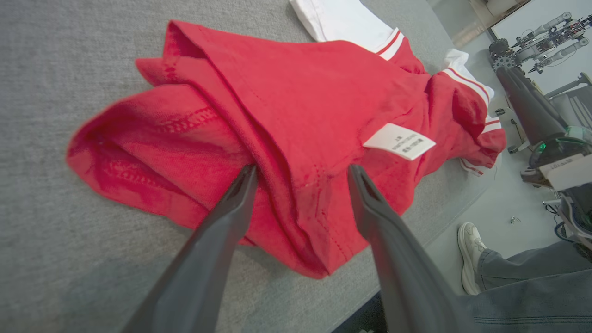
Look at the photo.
[request] Locate the red cloth and estimate the distance from the camera (centimeters).
[reply] (296,152), 10.5 centimeters
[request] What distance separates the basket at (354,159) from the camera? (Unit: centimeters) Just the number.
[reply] no basket in view
